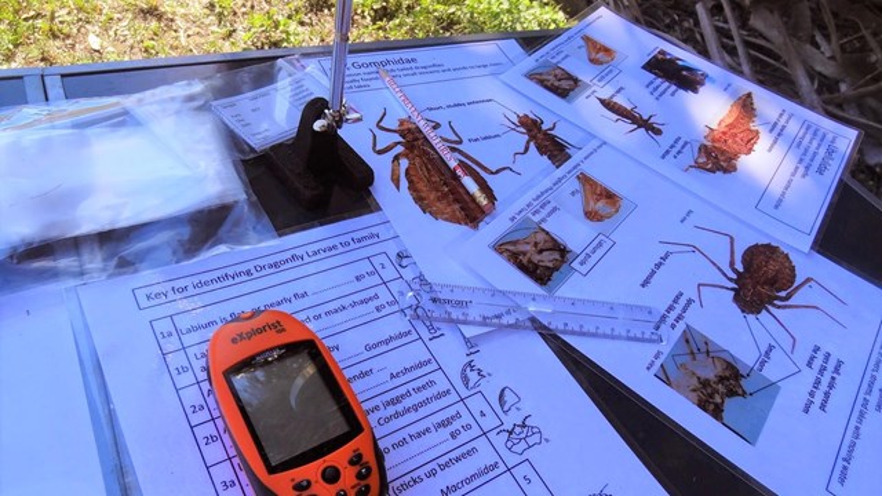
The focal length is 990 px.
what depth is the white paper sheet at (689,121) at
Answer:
73.8 cm.
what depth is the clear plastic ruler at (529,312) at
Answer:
58.1 cm.
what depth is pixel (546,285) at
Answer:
59.9 cm.
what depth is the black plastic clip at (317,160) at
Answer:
59.5 cm.
